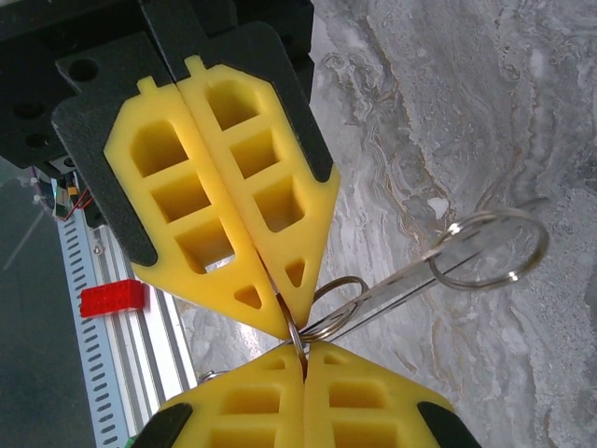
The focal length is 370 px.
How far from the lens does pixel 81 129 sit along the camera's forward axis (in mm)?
76

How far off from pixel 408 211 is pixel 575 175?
150 millimetres

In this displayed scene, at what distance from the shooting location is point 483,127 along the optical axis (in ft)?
1.187

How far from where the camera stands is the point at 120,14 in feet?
0.269

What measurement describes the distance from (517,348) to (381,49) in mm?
338

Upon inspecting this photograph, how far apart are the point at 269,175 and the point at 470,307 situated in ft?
0.980

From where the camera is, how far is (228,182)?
81 mm

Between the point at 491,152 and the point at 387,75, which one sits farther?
the point at 387,75

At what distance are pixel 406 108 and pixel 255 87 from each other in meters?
0.343

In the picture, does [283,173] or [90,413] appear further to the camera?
[90,413]

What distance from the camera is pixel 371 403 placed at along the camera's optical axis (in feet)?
0.237

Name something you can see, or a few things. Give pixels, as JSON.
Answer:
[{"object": "keyring", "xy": [325, 306]}, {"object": "larger ring", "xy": [490, 247]}]

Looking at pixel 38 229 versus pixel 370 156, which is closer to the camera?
pixel 370 156

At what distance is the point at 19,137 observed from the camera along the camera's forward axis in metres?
0.098

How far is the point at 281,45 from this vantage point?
0.277 feet

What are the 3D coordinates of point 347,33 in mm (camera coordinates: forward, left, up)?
(435, -57, 230)

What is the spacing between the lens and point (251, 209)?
3.22 inches

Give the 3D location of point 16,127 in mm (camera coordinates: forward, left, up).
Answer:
(95, 75, 26)
